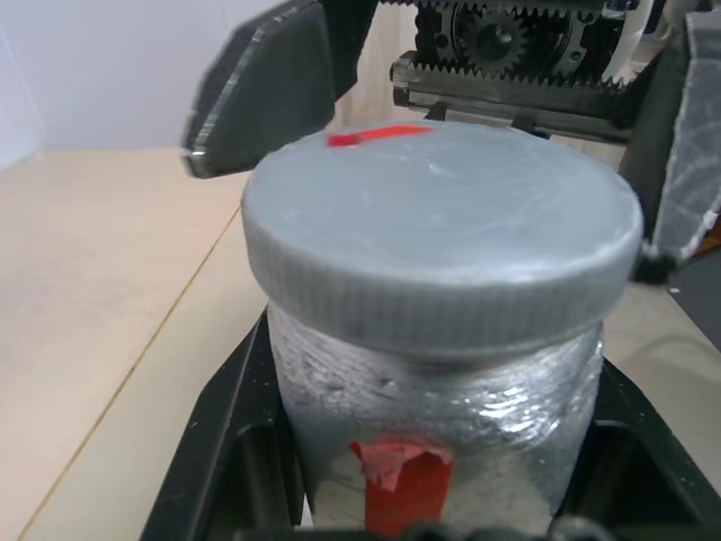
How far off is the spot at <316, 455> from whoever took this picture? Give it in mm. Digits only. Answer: 61
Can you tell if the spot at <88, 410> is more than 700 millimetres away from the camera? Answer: No.
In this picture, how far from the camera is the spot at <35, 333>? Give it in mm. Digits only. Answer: 333
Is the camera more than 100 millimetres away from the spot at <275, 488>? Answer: No.
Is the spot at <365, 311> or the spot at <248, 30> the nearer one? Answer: spot at <365, 311>
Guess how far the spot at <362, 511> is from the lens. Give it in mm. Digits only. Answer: 61
